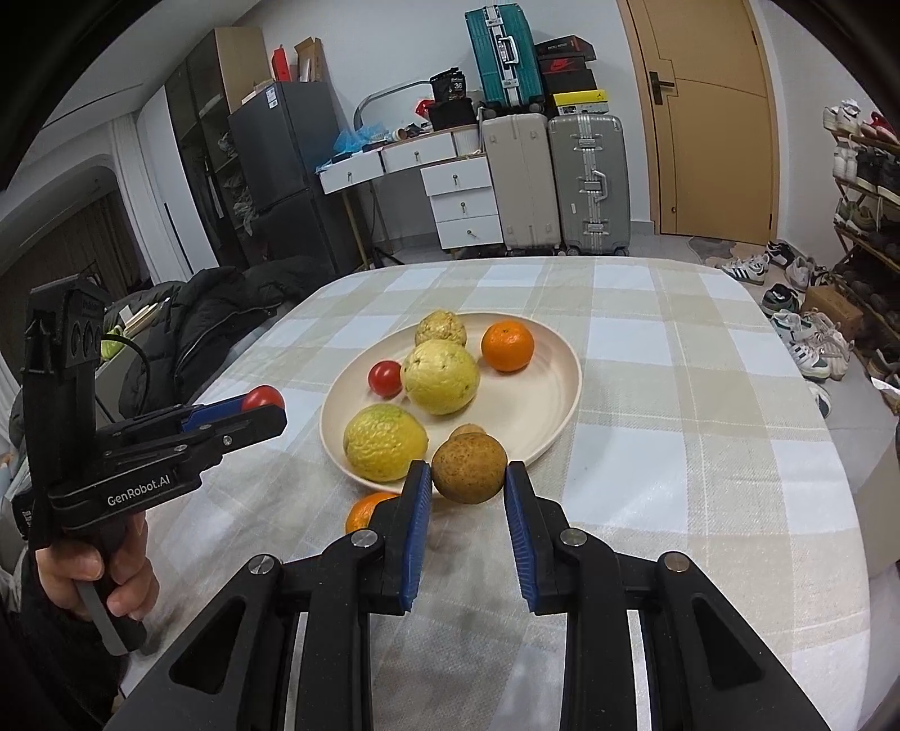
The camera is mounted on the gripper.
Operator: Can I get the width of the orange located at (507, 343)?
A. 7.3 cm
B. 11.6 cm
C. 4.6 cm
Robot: C
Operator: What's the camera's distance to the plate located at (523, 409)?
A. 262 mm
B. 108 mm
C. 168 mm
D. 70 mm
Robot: A
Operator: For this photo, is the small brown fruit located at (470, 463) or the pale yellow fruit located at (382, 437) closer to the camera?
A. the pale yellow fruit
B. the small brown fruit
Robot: B
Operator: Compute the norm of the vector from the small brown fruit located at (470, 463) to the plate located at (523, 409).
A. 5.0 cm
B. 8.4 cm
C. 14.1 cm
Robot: C
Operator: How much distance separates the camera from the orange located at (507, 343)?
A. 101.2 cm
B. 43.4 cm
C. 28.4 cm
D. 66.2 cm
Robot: C
